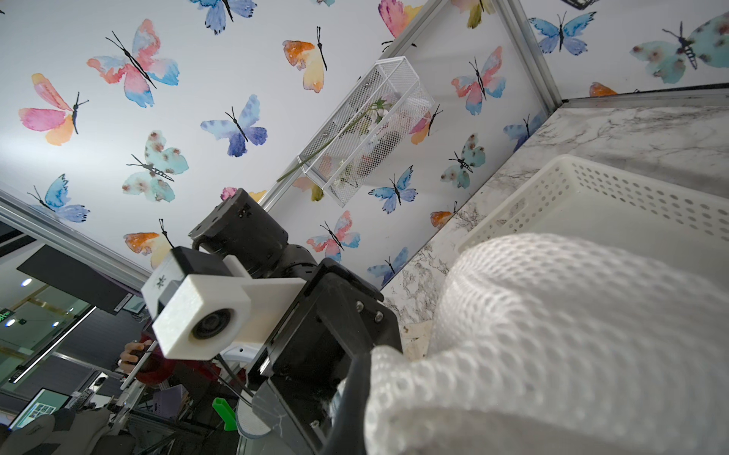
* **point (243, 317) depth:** 4.9 inches.
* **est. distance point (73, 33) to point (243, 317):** 28.0 inches.
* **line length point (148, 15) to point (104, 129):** 9.1 inches.
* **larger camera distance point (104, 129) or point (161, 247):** Point (161, 247).
